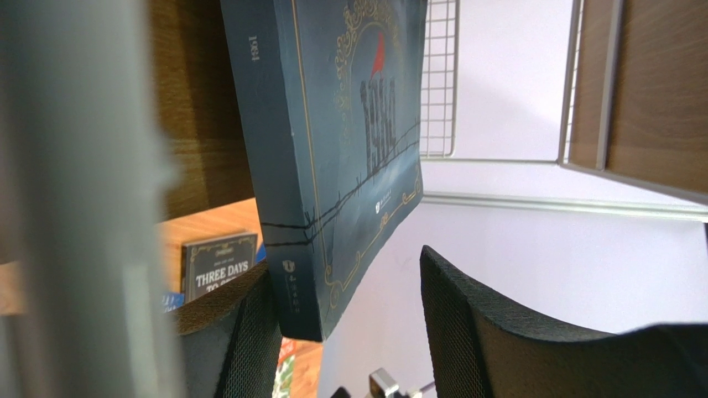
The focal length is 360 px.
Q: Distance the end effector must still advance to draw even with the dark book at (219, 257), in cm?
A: approximately 18.0 cm
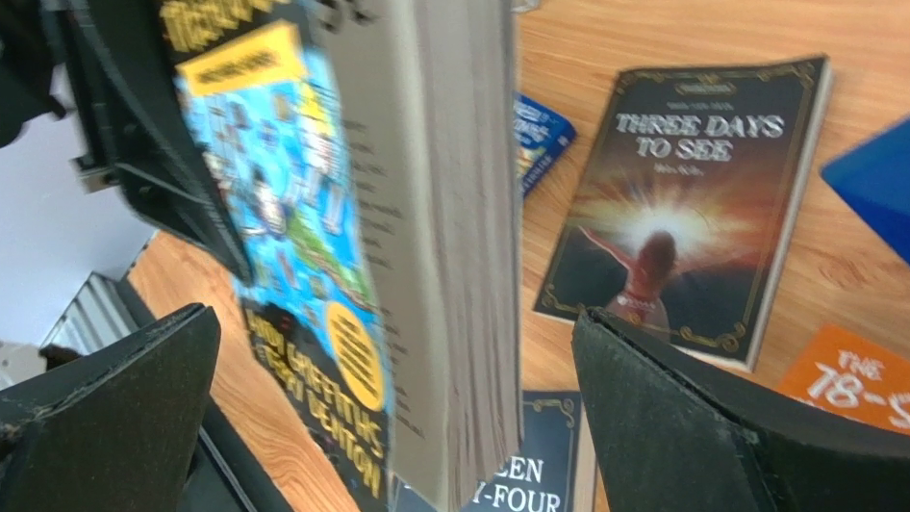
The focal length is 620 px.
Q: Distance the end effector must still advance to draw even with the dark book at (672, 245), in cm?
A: approximately 17.7 cm
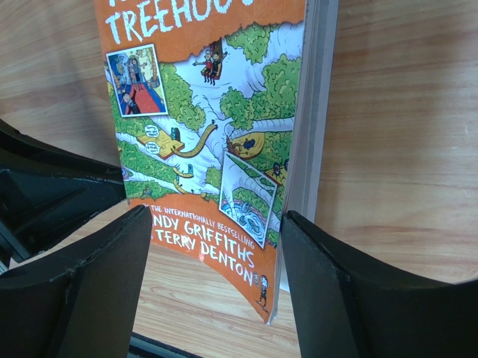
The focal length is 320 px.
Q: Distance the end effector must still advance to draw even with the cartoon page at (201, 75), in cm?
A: approximately 5.5 cm
